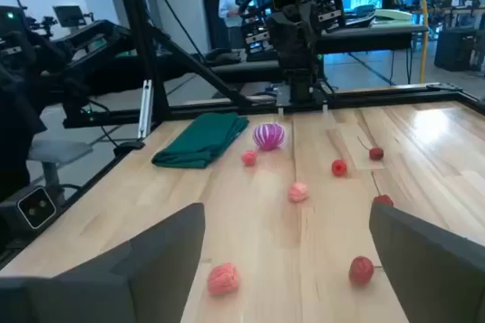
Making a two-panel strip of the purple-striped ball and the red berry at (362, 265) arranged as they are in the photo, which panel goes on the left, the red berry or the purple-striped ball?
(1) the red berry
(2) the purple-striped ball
(2) the purple-striped ball
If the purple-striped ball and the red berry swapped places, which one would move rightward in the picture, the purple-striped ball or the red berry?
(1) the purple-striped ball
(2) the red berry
(1) the purple-striped ball
